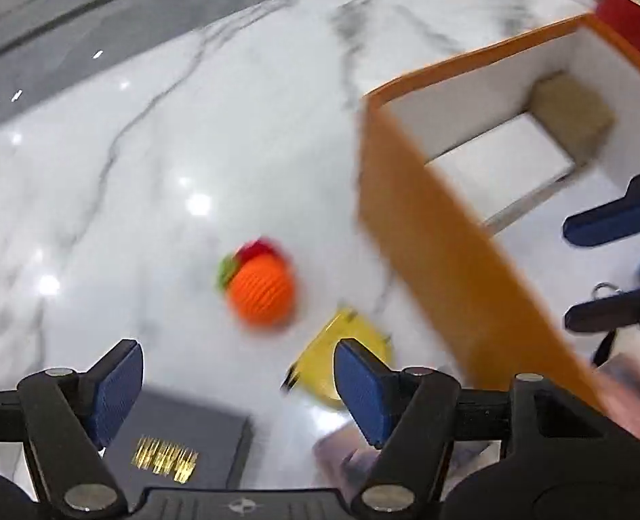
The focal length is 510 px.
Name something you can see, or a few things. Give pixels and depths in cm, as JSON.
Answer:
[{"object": "marble table", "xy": [77, 155], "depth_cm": 36.8}, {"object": "orange-walled box", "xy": [436, 243], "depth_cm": 25.0}]

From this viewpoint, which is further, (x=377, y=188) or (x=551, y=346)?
(x=377, y=188)

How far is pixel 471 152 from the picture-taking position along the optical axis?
33.2 centimetres

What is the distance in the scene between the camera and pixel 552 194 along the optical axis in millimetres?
351

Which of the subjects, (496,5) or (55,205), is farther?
(496,5)

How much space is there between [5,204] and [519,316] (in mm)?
375

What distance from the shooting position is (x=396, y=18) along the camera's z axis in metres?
0.455

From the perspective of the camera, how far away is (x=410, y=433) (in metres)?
0.080

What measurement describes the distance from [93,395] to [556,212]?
1.121ft

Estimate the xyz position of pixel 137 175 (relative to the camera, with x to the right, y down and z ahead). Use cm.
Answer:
(-13.9, -6.4, 36.0)

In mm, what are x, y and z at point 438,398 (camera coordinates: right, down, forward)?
(23, 26, 92)

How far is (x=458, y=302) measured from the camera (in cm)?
25.5

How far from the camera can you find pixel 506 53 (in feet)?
0.935

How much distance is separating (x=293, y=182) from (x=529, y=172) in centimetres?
17.1

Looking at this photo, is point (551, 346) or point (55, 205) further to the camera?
point (55, 205)

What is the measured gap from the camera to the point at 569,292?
1.029ft

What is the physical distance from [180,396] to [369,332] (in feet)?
0.375

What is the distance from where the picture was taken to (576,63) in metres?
0.313
